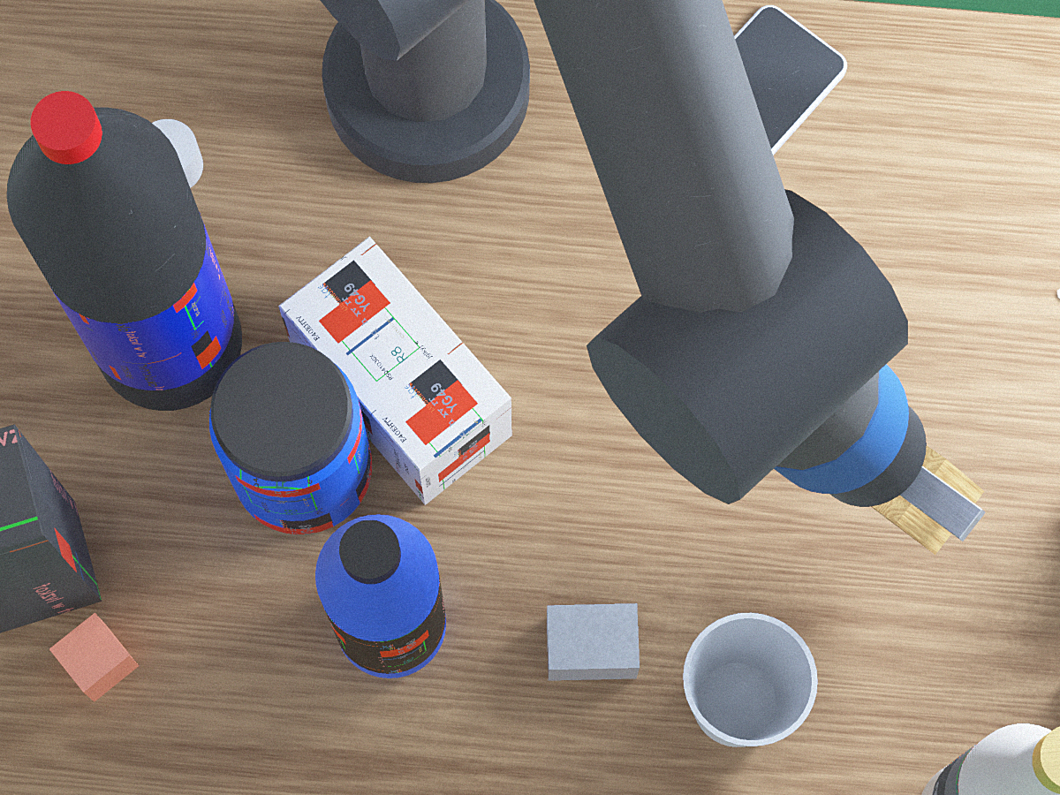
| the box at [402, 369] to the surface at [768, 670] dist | 0.27 m |
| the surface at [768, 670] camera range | 1.21 m |
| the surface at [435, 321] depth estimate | 1.21 m |
